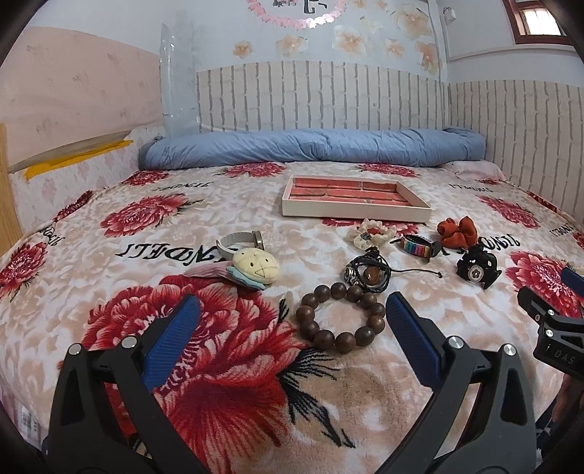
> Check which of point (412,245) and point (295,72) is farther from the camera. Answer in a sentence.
Point (295,72) is the more distant one.
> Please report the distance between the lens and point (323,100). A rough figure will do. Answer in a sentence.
Its depth is about 50 in.
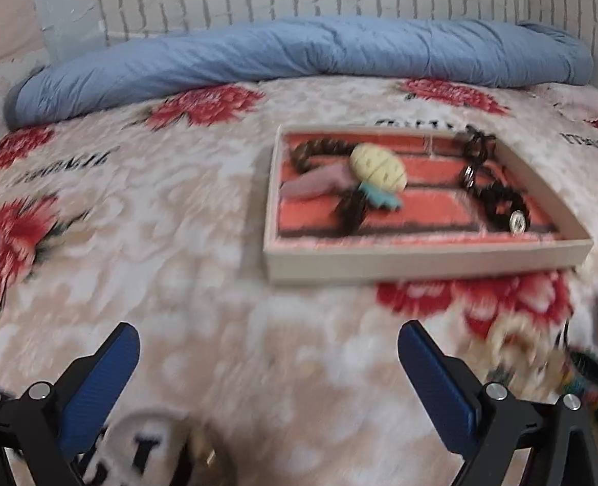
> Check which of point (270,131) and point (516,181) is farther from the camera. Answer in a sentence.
Point (270,131) is the more distant one.
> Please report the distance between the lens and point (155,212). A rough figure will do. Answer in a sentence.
Its depth is about 12 in.
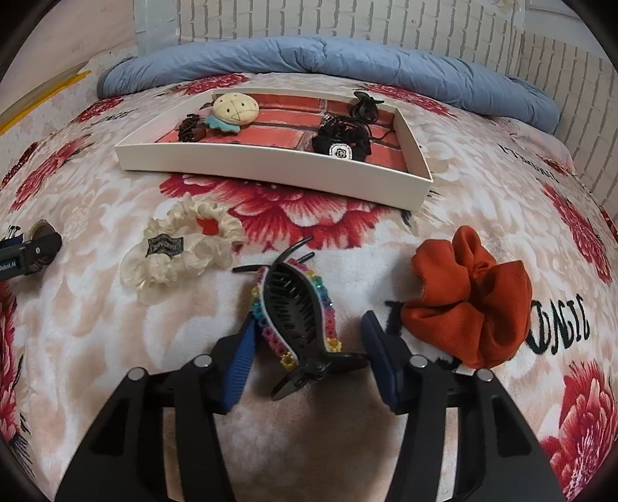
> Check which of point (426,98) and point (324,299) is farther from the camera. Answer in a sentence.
Point (426,98) is the more distant one.
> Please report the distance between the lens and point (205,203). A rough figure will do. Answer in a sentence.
Its depth is about 6 in.
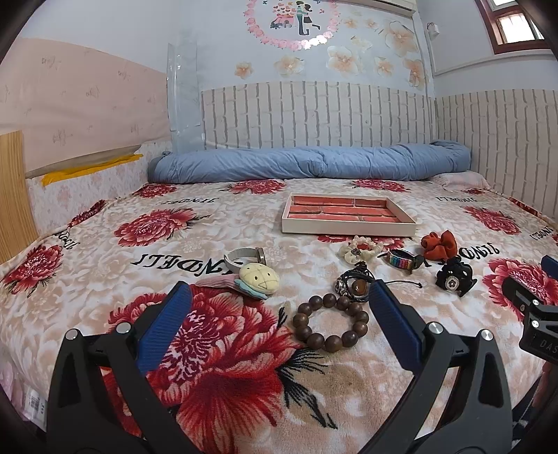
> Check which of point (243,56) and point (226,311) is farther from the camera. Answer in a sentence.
Point (243,56) is the more distant one.
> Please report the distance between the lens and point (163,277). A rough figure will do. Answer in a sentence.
Its depth is about 13 in.
